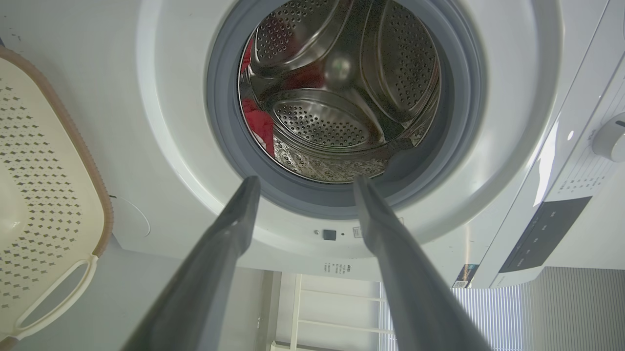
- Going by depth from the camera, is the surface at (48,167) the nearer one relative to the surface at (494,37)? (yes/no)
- No.
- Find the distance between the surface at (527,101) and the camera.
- Approx. 263mm.
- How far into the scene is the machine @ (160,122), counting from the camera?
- Approx. 340mm.
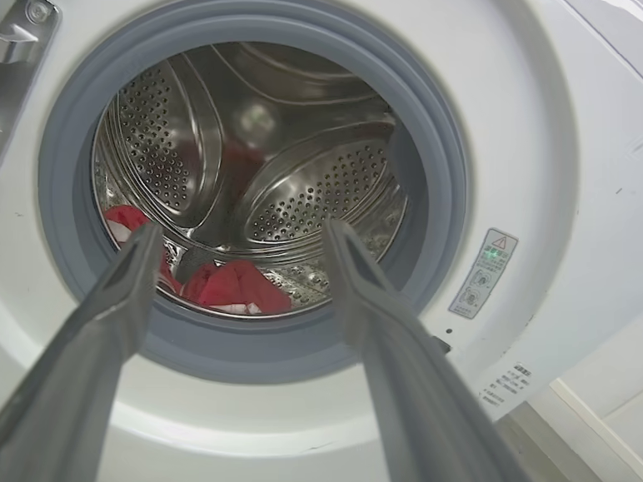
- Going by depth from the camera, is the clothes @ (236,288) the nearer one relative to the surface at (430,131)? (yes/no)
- No.
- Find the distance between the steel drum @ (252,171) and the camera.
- Approx. 704mm.
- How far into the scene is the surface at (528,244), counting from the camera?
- Approx. 356mm.
